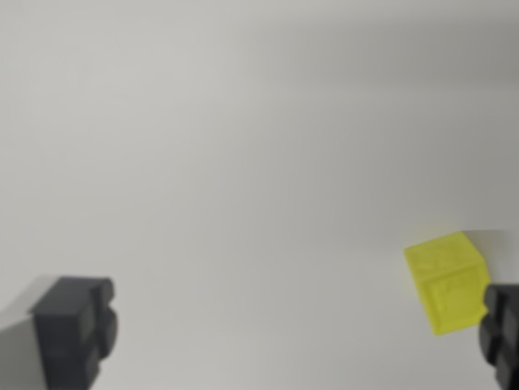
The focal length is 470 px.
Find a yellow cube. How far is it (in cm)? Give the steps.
Location: (448, 267)
Endpoints: (418, 293), (486, 270)
Size in pixels = √((486 − 418)² + (293 − 270)²) = 72 px
Actual size ≈ 5.5 cm
Depth = focal length × actual size ÷ size in pixels = 470 × 5.5 ÷ 72 = 35.9 cm
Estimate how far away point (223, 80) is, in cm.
37.9
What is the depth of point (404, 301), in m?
0.43
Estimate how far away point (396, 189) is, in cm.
40.1
